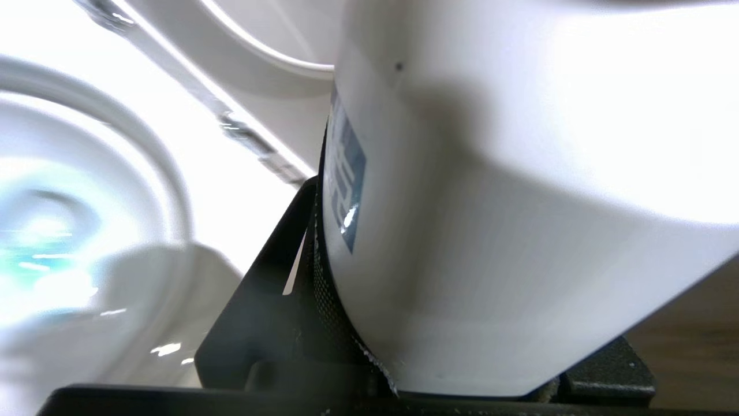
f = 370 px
Prompt: Please compute the straight-line distance between point <127, 305> and point <81, 63>. (in cm) Use a full sentence.
Response: A straight line from point <127, 305> to point <81, 63> would be 23.9 cm long.

Prompt: Which one is deeper in the image, point <257, 48> or point <127, 305>? Use a full sentence.
Response: Of point <127, 305> and point <257, 48>, the more remote from the camera is point <127, 305>.

Prompt: If I'm looking through this camera, how far away is point <81, 63> in cm? Use a full sentence.
Response: Measured from the camera, point <81, 63> is 31.6 cm away.

